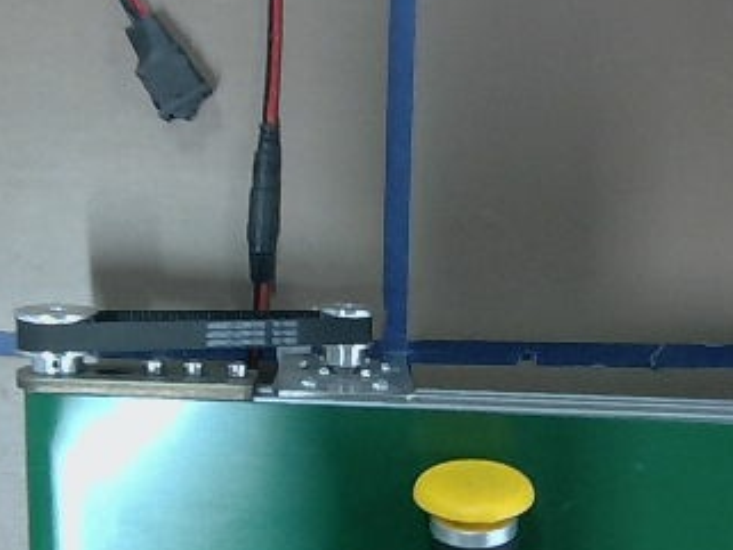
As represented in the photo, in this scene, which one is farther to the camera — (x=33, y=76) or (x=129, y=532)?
(x=33, y=76)

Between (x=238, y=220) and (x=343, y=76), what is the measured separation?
2.69 inches

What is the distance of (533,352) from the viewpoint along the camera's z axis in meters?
0.429

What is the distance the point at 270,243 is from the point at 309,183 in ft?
0.091

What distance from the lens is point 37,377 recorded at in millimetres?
352

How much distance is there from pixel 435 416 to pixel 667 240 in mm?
132

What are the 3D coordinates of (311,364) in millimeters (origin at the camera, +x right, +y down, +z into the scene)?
(-20, 32, 383)

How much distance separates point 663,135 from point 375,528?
0.189 m

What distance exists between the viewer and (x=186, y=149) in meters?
0.415

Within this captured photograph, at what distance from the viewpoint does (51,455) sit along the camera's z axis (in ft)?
1.166

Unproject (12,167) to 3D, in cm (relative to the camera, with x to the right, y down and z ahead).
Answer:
(-13.8, -4.2, 41.4)

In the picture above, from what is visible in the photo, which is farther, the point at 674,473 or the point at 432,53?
the point at 432,53

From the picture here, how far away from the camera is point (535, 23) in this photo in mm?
413

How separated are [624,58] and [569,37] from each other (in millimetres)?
22

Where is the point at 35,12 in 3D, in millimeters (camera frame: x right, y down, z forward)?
(-125, -99, 407)

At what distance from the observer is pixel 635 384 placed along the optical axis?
431 mm

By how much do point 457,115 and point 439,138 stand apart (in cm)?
1.1

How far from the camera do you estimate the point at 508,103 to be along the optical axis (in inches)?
16.41

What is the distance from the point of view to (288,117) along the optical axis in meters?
0.415

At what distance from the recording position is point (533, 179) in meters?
0.421

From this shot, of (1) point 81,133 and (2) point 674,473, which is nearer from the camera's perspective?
(2) point 674,473
